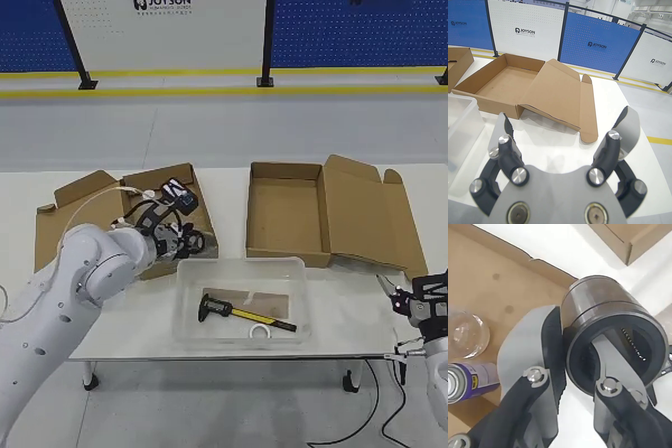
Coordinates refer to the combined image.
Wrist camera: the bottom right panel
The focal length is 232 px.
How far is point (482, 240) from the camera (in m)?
0.351
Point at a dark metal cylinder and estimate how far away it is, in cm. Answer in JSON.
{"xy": [606, 311], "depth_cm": 11.3}
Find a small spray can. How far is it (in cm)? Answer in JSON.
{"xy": [460, 382], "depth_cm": 23.3}
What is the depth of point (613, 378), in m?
0.097
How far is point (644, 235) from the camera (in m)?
0.275
